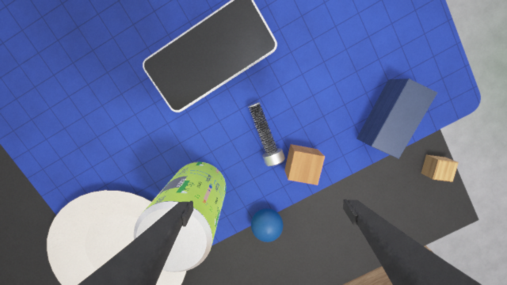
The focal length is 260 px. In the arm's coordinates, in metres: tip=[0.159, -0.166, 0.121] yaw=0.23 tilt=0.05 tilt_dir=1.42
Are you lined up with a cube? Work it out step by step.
Cube: pixel (304, 165)
Where the gripper would land: (260, 143)
Error right in the picture ≈ 0.049 m
Error up in the picture ≈ -0.019 m
Picture right, in the arm's axes = (cos(yaw), sin(yaw)) = (cos(0.23), sin(0.23)) = (0.974, 0.228)
Picture up, in the arm's axes = (-sin(yaw), cos(yaw)) = (-0.228, 0.974)
Move = error right × picture right + error up × picture up = 0.049 × (0.974, 0.228) + (-0.019) × (-0.228, 0.974) = (0.052, -0.007) m
Goal = tip + move = (0.159, -0.166) + (0.052, -0.007) = (0.211, -0.173) m
Distance to move = √(0.052² + (-0.007)²) = 0.052 m
Lined up (within 0.02 m)? 0.052 ≥ 0.02, so no
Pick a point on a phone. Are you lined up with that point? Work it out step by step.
Phone: pixel (210, 54)
Where the gripper would land: (260, 143)
Error right in the picture ≈ -0.056 m
Error up in the picture ≈ 0.104 m
Picture right, in the arm's axes = (cos(yaw), sin(yaw)) = (cos(0.23), sin(0.23)) = (0.974, 0.228)
Picture up, in the arm's axes = (-sin(yaw), cos(yaw)) = (-0.228, 0.974)
Move = error right × picture right + error up × picture up = -0.056 × (0.974, 0.228) + 0.104 × (-0.228, 0.974) = (-0.078, 0.089) m
Goal = tip + move = (0.159, -0.166) + (-0.078, 0.089) = (0.081, -0.077) m
Distance to move = √((-0.078)² + 0.089²) = 0.118 m
Lined up (within 0.02 m)? 0.118 ≥ 0.02, so no
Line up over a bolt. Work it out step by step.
Bolt: pixel (266, 137)
Where the gripper would land: (260, 143)
Error right in the picture ≈ 0.007 m
Error up in the picture ≈ 0.011 m
Picture right, in the arm's axes = (cos(yaw), sin(yaw)) = (cos(0.23), sin(0.23)) = (0.974, 0.228)
Picture up, in the arm's axes = (-sin(yaw), cos(yaw)) = (-0.228, 0.974)
Move = error right × picture right + error up × picture up = 0.007 × (0.974, 0.228) + 0.011 × (-0.228, 0.974) = (0.004, 0.012) m
Goal = tip + move = (0.159, -0.166) + (0.004, 0.012) = (0.163, -0.154) m
Distance to move = √(0.004² + 0.012²) = 0.013 m
Already lined up (within 0.02 m)? 0.013 < 0.02, so yes
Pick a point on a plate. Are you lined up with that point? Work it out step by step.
Plate: pixel (96, 235)
Where the gripper would land: (260, 143)
Error right in the picture ≈ -0.217 m
Error up in the picture ≈ -0.121 m
Picture right, in the arm's axes = (cos(yaw), sin(yaw)) = (cos(0.23), sin(0.23)) = (0.974, 0.228)
Picture up, in the arm's axes = (-sin(yaw), cos(yaw)) = (-0.228, 0.974)
Move = error right × picture right + error up × picture up = -0.217 × (0.974, 0.228) + (-0.121) × (-0.228, 0.974) = (-0.184, -0.167) m
Goal = tip + move = (0.159, -0.166) + (-0.184, -0.167) = (-0.025, -0.333) m
Distance to move = √((-0.184)² + (-0.167)²) = 0.248 m
Lined up (within 0.02 m)? 0.248 ≥ 0.02, so no
